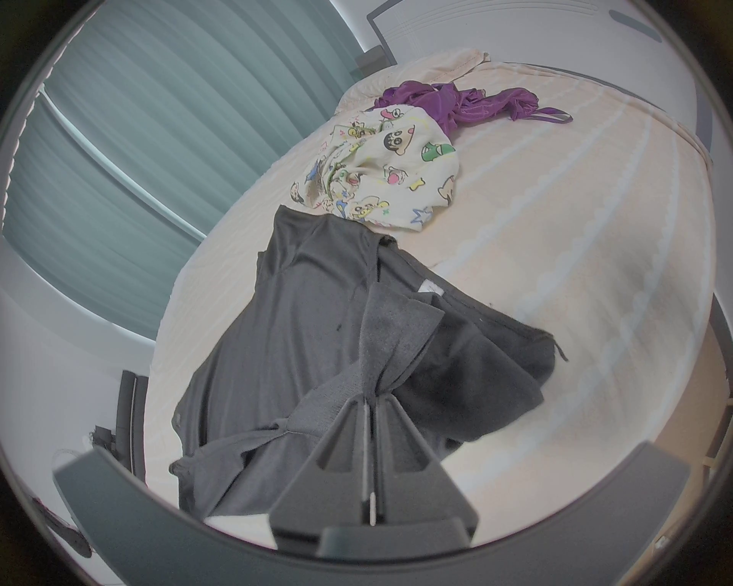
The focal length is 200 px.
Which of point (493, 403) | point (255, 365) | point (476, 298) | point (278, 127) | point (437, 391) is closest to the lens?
point (493, 403)

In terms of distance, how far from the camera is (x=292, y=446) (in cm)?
16.2

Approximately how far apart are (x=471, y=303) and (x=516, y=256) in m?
0.063

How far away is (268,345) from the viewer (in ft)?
0.807

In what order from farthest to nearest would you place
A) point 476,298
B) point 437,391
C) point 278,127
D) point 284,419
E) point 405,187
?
1. point 278,127
2. point 405,187
3. point 284,419
4. point 476,298
5. point 437,391

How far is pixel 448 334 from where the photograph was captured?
0.448 ft

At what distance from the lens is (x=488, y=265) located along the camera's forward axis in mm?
163

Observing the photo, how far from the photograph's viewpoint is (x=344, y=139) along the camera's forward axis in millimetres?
275

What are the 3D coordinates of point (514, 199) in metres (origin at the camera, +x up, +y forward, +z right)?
(0.104, 0.174, 0.164)

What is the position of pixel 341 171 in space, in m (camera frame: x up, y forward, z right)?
(0.186, 0.271, -0.038)

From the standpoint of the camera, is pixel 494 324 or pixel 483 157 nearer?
pixel 494 324

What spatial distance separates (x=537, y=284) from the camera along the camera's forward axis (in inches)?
5.24

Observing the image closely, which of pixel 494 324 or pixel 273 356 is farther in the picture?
pixel 273 356

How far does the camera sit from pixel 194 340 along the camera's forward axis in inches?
16.04

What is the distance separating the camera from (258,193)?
730 millimetres

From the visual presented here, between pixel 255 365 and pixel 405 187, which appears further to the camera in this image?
pixel 255 365

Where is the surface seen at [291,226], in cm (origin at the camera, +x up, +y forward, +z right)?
(11.9, 32.8, -13.2)

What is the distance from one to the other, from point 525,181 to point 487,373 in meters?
0.225

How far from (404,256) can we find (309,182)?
241mm

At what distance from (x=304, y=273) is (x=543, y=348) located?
278 mm

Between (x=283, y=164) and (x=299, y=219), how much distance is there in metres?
0.716

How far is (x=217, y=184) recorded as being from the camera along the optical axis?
1.080m

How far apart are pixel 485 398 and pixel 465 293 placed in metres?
0.088
